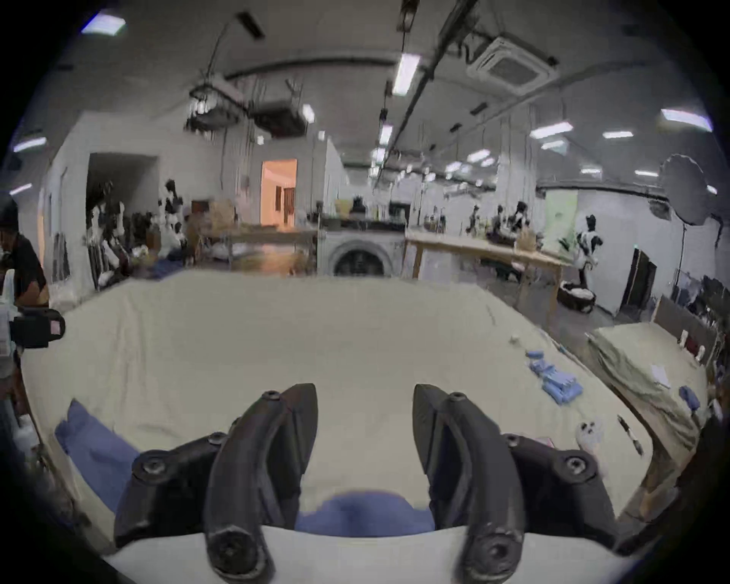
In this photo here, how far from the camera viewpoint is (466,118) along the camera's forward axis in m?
5.669

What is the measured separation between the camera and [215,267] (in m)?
3.101

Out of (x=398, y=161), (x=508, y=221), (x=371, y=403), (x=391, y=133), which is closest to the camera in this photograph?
(x=371, y=403)

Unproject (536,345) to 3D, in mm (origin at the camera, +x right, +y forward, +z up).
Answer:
(530, 520, -166)

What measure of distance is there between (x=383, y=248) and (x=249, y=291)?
35.89 inches

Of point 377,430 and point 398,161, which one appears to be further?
point 398,161

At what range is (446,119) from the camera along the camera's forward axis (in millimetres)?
6004

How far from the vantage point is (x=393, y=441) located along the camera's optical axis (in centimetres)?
27.1

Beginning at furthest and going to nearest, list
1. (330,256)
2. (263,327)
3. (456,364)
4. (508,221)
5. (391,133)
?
(391,133) → (508,221) → (330,256) → (263,327) → (456,364)

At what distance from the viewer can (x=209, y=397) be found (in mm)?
291

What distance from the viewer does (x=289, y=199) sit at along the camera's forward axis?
6067 millimetres

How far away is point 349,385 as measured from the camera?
38.1cm

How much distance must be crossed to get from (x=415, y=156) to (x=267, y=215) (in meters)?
5.797

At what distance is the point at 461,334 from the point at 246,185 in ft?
22.434

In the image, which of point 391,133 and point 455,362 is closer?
point 455,362

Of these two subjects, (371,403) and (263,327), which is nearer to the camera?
(371,403)

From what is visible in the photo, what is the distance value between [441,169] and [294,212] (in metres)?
5.728

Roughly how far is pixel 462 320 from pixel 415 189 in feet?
25.563

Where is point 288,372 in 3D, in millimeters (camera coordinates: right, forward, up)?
(-153, 396, -159)

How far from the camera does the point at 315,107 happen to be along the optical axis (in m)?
5.707

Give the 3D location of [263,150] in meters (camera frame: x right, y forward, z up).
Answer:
(-3.040, 5.117, 4.229)

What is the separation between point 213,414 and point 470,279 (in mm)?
3875

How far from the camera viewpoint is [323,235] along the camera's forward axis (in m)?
1.376
